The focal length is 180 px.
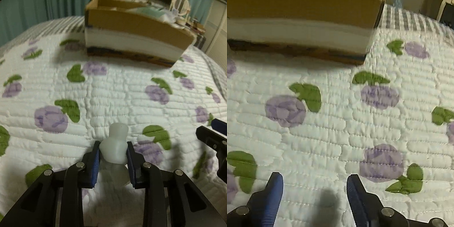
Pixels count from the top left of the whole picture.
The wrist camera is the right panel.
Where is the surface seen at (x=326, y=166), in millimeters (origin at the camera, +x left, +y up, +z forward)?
(13, -51, 163)

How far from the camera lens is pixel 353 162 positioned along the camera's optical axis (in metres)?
0.17

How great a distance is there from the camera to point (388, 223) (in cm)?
6.3

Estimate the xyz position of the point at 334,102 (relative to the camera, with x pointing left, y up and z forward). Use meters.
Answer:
(0.007, 0.012, 0.204)

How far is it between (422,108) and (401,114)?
3.4 centimetres

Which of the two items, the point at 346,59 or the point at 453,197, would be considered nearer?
the point at 453,197

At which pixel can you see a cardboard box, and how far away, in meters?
(298, 6), 0.166 meters

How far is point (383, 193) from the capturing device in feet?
0.49

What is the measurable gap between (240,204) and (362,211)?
0.364 feet

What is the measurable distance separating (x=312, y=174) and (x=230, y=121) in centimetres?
11.1

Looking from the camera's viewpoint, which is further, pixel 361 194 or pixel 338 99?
pixel 338 99

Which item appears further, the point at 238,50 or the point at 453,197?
the point at 238,50

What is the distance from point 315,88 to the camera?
0.21 m

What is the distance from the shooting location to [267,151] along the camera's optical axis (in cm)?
16.0

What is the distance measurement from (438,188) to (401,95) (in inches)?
4.79

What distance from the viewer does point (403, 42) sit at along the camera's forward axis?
0.912 ft

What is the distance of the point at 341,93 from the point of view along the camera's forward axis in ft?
0.70

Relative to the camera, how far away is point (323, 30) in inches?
7.68
